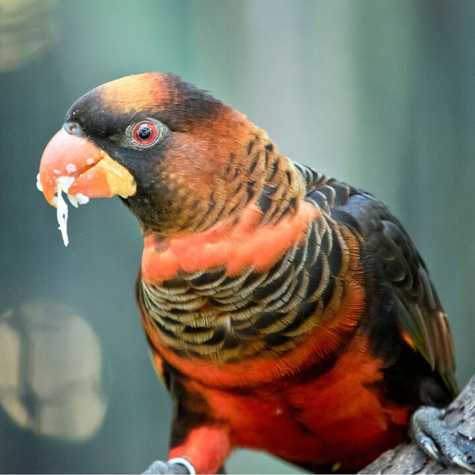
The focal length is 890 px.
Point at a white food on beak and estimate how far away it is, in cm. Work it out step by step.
Location: (63, 204)
Edge pixels: (64, 245), (68, 176)
Span in the image = √((68 - 64)² + (245 - 176)²) = 69 px
Physical span ≈ 1.5 cm
Depth = focal length × physical span / span in the image = 890 × 1.5 / 69 = 19.3 cm
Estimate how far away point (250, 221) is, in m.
0.199
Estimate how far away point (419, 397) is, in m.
0.225
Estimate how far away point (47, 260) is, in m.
0.270
